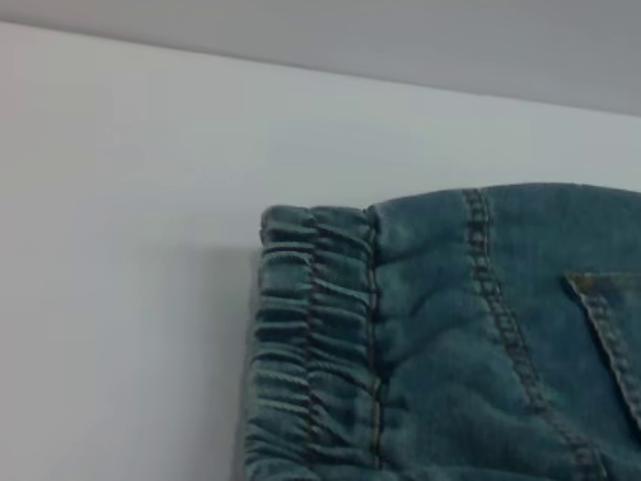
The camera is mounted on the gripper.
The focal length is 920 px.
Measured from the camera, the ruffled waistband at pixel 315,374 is three hundred forty-two millimetres away.
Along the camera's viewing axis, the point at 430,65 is four hundred seventy-three millimetres out.
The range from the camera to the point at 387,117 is four hundred fifty-six millimetres.
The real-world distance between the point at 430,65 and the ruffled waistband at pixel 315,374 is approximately one hundred ninety-eight millimetres.
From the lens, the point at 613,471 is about three hundred thirty-six millimetres away.
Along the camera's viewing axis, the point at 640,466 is three hundred forty-four millimetres out.
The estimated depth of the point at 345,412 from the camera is three hundred thirty-four millimetres.
